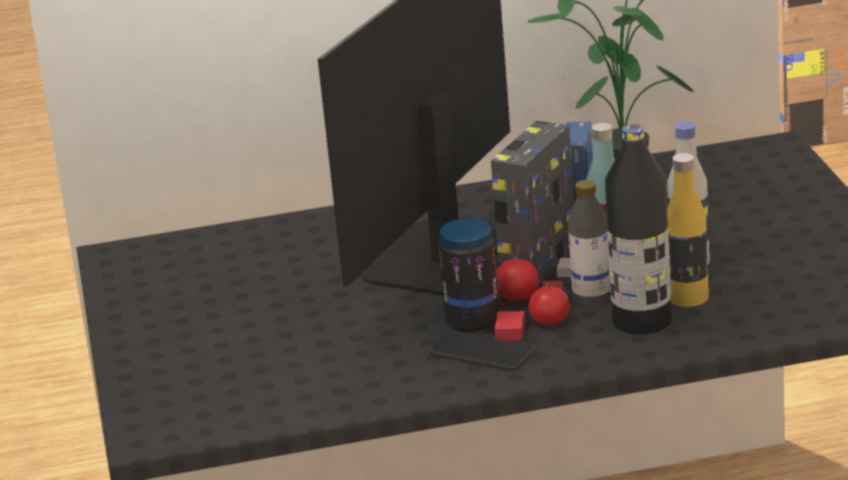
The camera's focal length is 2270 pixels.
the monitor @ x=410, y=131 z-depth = 3.46 metres.
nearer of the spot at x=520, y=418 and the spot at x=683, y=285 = The spot at x=683, y=285.
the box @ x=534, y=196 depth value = 3.44 metres.
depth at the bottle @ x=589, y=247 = 3.39 metres.
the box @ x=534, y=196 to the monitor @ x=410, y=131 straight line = 0.21 metres.
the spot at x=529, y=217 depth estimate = 3.44 metres.
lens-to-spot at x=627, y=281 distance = 3.30 metres.
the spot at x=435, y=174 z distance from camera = 3.51 metres.
